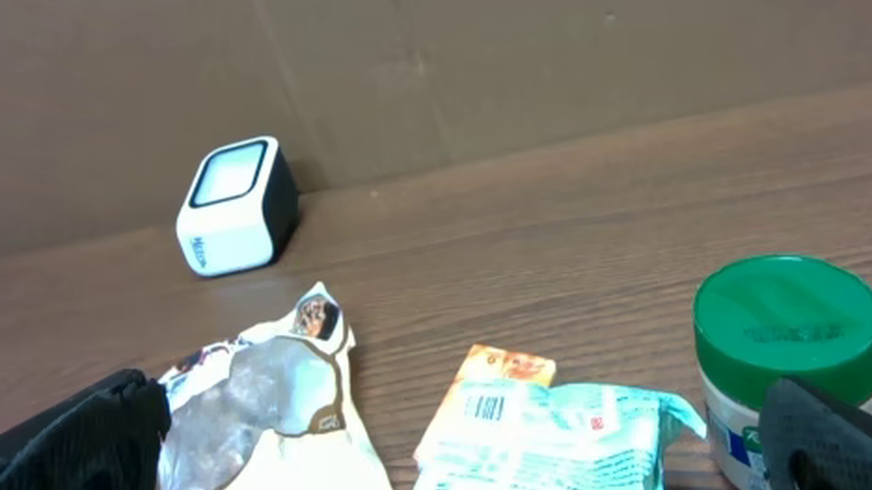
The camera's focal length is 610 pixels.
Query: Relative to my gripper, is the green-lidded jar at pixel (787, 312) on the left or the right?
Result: My answer: right.
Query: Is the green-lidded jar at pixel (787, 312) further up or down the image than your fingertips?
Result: In the image, the green-lidded jar at pixel (787, 312) appears further up.
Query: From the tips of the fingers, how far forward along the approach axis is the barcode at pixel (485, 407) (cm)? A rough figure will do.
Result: 14 centimeters more.
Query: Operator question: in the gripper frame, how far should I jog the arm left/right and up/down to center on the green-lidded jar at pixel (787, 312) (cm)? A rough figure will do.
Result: The gripper should go 12 centimeters right and 7 centimeters down.
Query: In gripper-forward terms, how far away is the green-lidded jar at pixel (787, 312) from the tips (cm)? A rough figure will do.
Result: 12 centimeters along the approach axis.
